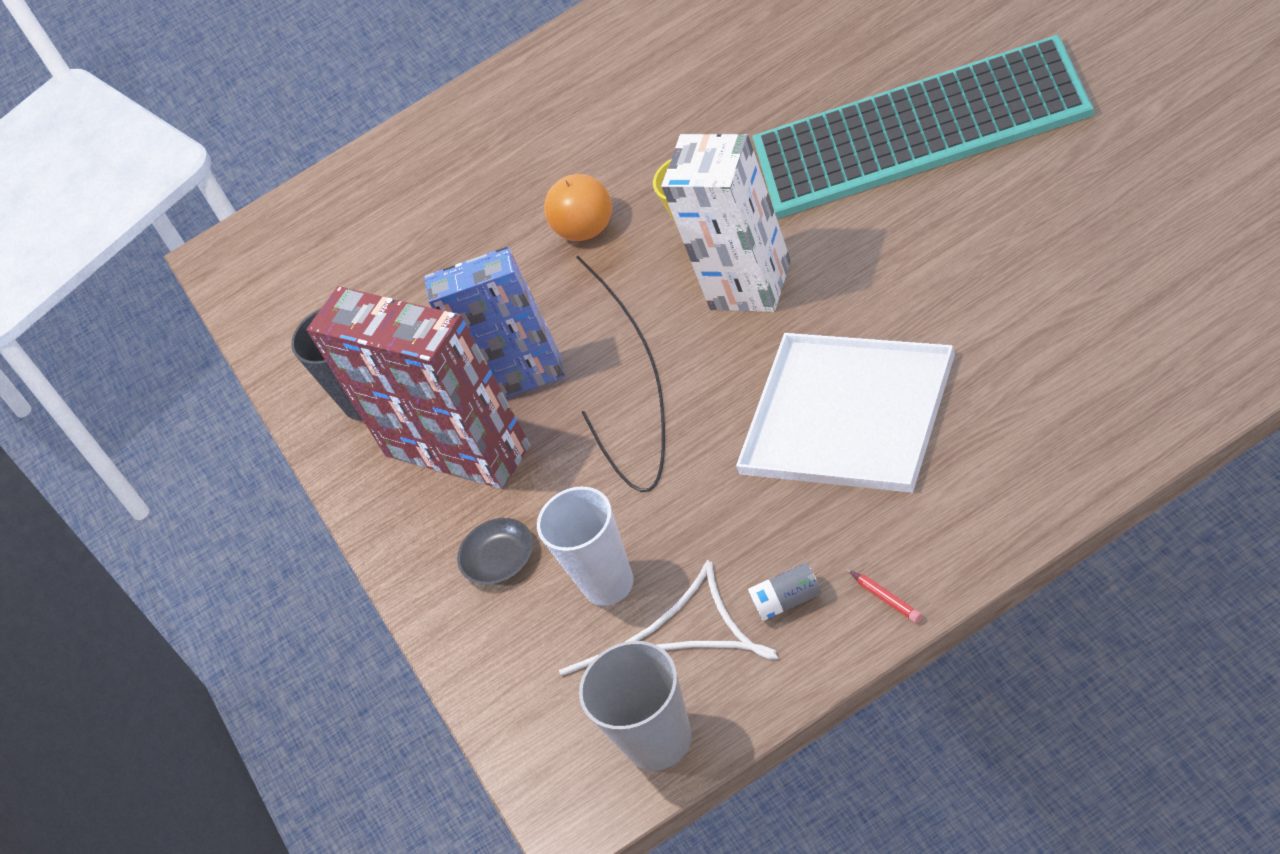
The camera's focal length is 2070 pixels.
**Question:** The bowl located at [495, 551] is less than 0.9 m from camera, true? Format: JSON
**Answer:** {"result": false}

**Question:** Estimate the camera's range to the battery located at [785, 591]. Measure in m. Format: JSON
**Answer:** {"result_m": 1.93}

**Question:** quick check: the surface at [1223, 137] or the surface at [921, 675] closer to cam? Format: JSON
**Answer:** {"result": "surface at [1223, 137]"}

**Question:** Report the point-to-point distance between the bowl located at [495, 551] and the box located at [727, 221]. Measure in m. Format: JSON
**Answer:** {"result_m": 0.41}

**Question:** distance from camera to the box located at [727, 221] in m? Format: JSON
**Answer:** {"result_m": 2.09}

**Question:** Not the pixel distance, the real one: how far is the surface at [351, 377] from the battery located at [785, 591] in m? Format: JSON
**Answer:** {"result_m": 0.50}

